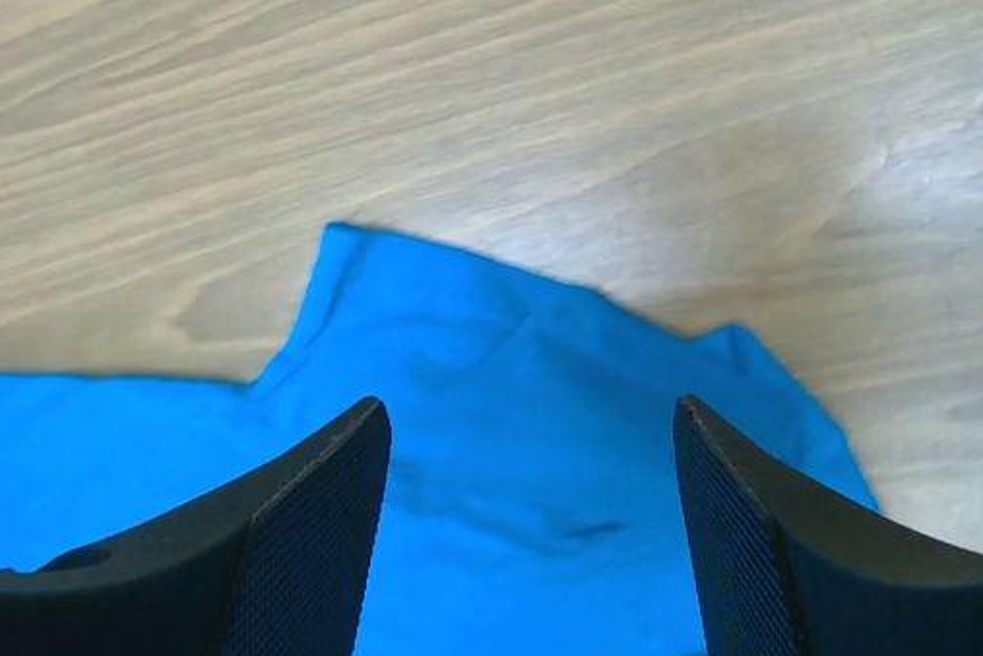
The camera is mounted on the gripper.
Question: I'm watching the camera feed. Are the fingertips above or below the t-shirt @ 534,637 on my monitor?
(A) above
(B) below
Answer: A

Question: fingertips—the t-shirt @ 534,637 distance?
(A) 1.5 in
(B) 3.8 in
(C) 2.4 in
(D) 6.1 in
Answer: D

